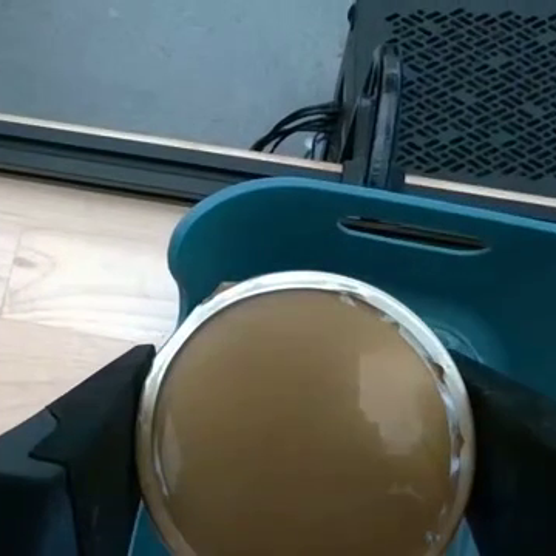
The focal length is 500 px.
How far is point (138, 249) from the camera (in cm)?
22.2
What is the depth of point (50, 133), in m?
0.218
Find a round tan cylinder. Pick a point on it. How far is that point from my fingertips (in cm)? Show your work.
Where the fingertips would meet: pixel (300, 365), depth ≈ 10.9 cm
Round tan cylinder: pixel (305, 417), depth ≈ 8.3 cm
Ahead = object depth - fingertip depth = 8.3 - 10.9 = -2.6 cm
Right of the fingertips ≈ -0.2 cm
Down from the fingertips ≈ 0.4 cm
Straight-line distance = √(ahead² + right² + down²) = √((-2.6)² + (-0.2)² + 0.4²) = 2.6 cm
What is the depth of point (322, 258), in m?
0.178
